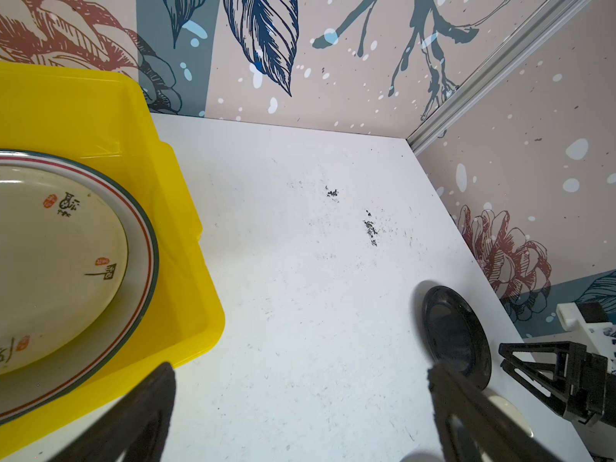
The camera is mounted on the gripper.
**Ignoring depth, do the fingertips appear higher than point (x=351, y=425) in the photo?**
Yes.

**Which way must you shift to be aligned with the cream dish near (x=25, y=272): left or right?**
Left for the cream dish near (x=25, y=272).

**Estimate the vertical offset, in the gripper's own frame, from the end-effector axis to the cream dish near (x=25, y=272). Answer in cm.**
It's 3.5 cm down in the gripper's frame.

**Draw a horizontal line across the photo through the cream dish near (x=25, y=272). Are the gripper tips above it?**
No.

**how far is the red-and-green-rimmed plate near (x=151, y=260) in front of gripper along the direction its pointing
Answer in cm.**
About 14.1 cm, forward only.

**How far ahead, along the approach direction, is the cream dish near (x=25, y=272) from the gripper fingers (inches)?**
Something like 4.3 in.

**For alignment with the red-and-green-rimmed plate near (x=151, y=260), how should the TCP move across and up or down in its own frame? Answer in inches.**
You'd move 5.4 in left and 1.8 in down.

